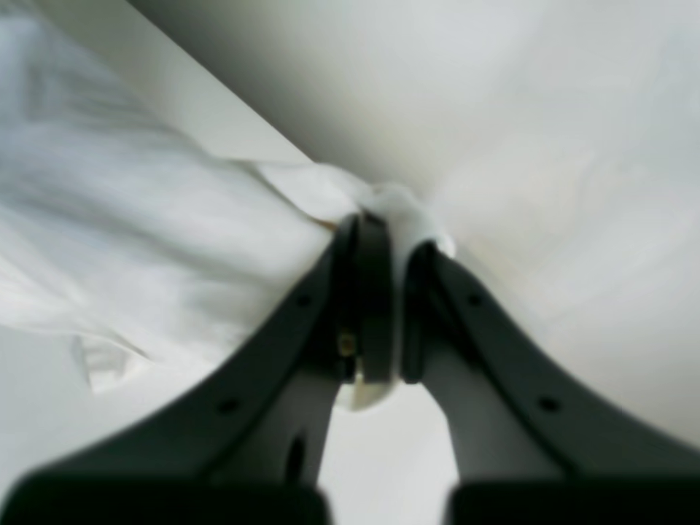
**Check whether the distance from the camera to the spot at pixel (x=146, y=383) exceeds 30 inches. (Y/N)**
N

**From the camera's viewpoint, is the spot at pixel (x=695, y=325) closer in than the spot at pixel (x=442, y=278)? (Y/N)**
N

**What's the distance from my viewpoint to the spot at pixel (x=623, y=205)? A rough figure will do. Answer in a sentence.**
It's 19 inches away.

